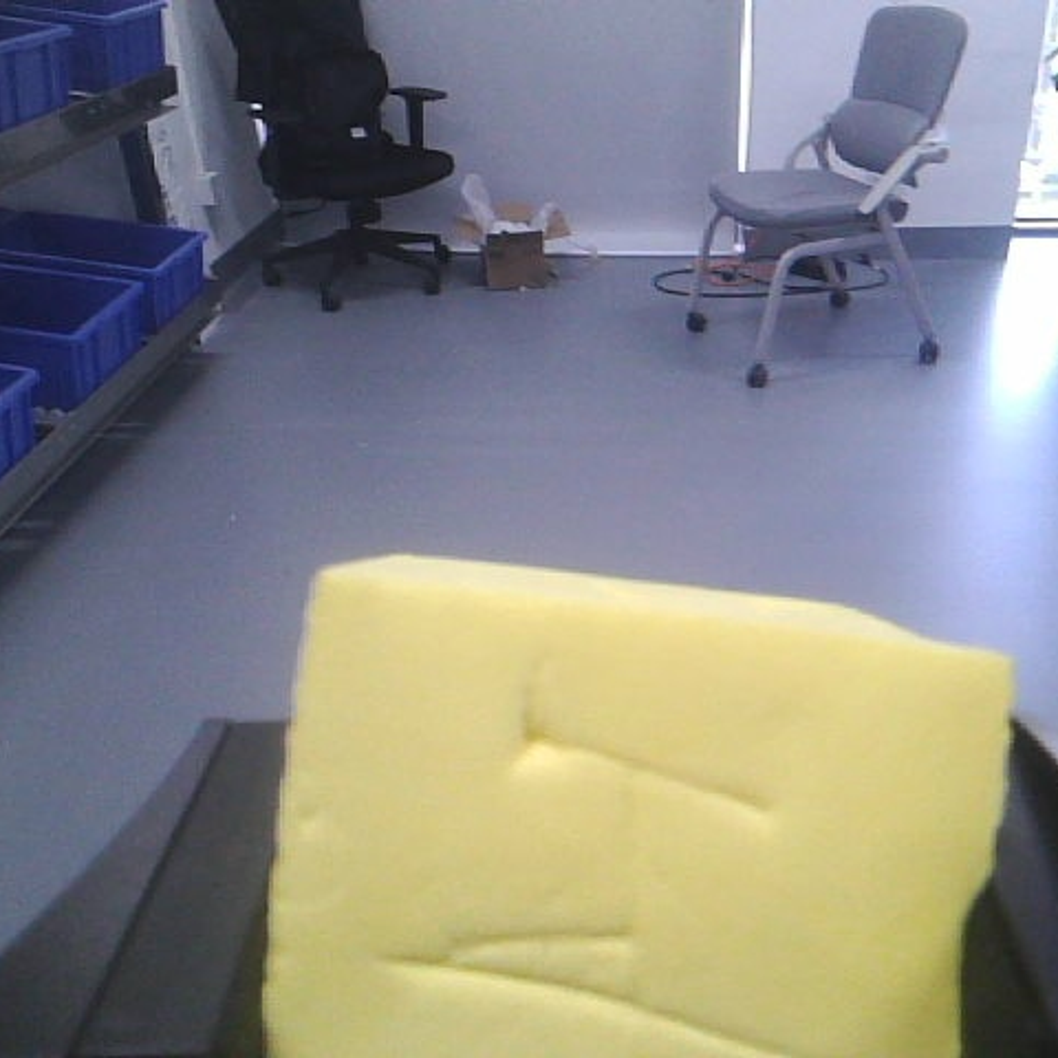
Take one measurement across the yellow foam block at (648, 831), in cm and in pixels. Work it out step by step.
Actual size ≈ 5.3 cm
Edges: (284, 802), (989, 860)
Size in the image = √((989 − 284)² + (860 − 802)²) = 707 px
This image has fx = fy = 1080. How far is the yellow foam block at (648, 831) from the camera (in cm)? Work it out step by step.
Distance from the camera = focal length × actual size ÷ size in the image = 1080 × 5.3 ÷ 707 = 8.1 cm
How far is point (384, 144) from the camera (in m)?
3.517
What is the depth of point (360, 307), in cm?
346.2
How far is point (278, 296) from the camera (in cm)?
357.0
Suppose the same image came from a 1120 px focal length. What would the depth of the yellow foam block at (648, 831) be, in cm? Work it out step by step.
Distance from the camera = focal length × actual size ÷ size in the image = 1120 × 5.3 ÷ 707 = 8.4 cm
